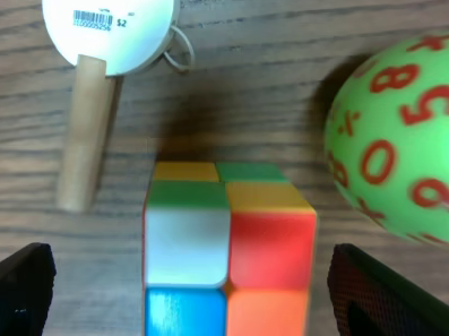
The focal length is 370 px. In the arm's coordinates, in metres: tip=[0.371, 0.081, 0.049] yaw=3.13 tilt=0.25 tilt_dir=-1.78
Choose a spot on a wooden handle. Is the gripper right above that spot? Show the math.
Wooden handle: pixel (92, 98)
Spot straight below the gripper: (184, 256)
Error right in the picture: about -0.031 m
Error up in the picture: about 0.039 m
Picture right, in the arm's axes = (cos(yaw), sin(yaw)) = (cos(3.13), sin(3.13)) = (-1.000, 0.012)
Picture up, in the arm's axes = (-sin(yaw), cos(yaw)) = (-0.012, -1.000)
Move = error right * picture right + error up * picture up = -0.031 * (-1.000, 0.012) + 0.039 * (-0.012, -1.000) = (0.031, -0.039) m
New position = tip + move = (0.371, 0.081) + (0.031, -0.039) = (0.402, 0.042) m
Length of the move = sqrt(0.031^2 + (-0.039)^2) = 0.050 m
Lined up (within 0.02 m)? 0.050 >= 0.02, so no
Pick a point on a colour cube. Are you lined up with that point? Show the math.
Colour cube: pixel (230, 218)
Spot straight below the gripper: (184, 256)
Error right in the picture: about 0.013 m
Error up in the picture: about 0.010 m
Picture right, in the arm's axes = (cos(yaw), sin(yaw)) = (cos(3.13), sin(3.13)) = (-1.000, 0.012)
Picture up, in the arm's axes = (-sin(yaw), cos(yaw)) = (-0.012, -1.000)
Move = error right * picture right + error up * picture up = 0.013 * (-1.000, 0.012) + 0.010 * (-0.012, -1.000) = (-0.013, -0.010) m
New position = tip + move = (0.371, 0.081) + (-0.013, -0.010) = (0.358, 0.071) m
Length of the move = sqrt((-0.013)^2 + (-0.010)^2) = 0.016 m
Lined up (within 0.02 m)? 0.016 < 0.02, so yes
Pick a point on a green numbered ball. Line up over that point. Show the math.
Green numbered ball: pixel (439, 127)
Spot straight below the gripper: (184, 256)
Error right in the picture: about 0.063 m
Error up in the picture: about 0.037 m
Picture right, in the arm's axes = (cos(yaw), sin(yaw)) = (cos(3.13), sin(3.13)) = (-1.000, 0.012)
Picture up, in the arm's axes = (-sin(yaw), cos(yaw)) = (-0.012, -1.000)
Move = error right * picture right + error up * picture up = 0.063 * (-1.000, 0.012) + 0.037 * (-0.012, -1.000) = (-0.063, -0.036) m
New position = tip + move = (0.371, 0.081) + (-0.063, -0.036) = (0.308, 0.045) m
Length of the move = sqrt((-0.063)^2 + (-0.036)^2) = 0.073 m
Lined up before moving (within 0.02 m)? 0.073 >= 0.02, so no
